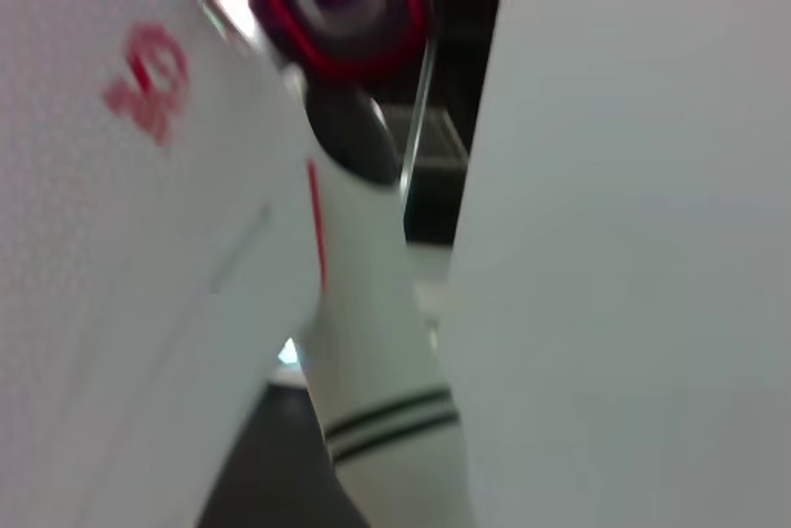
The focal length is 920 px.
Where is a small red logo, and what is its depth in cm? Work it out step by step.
Position in the image: (150, 98)
Endpoints: (134, 121), (171, 36)
Span in pixels = √((171 - 134)² + (121 - 36)²) = 93 px
True span ≈ 2.6 cm
Depth = focal length × true span / span in pixels = 920 × 2.6 / 93 = 25.7 cm
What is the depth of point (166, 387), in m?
0.29
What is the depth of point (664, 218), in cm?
83.0
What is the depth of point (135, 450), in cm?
28.0
